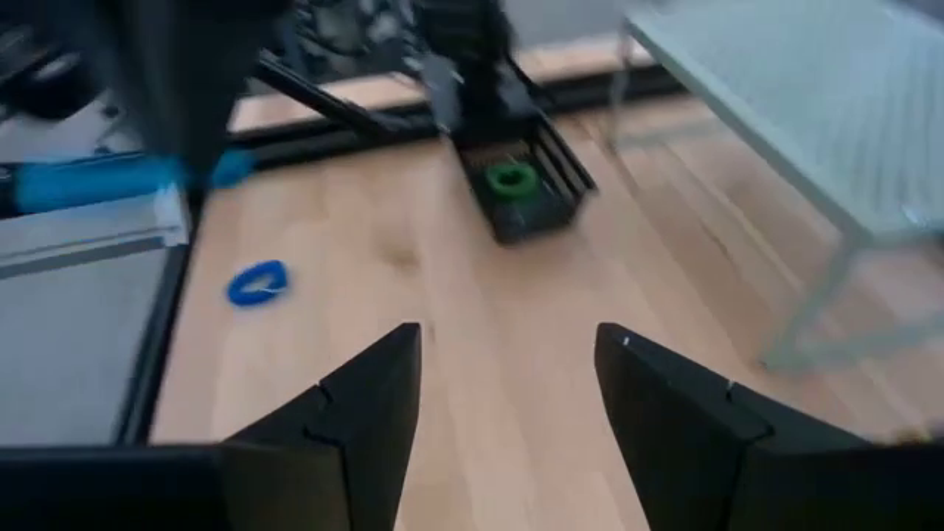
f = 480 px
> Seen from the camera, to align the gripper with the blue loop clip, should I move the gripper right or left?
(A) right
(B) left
(B) left
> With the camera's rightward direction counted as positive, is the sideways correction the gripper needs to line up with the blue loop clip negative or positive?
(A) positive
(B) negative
(B) negative
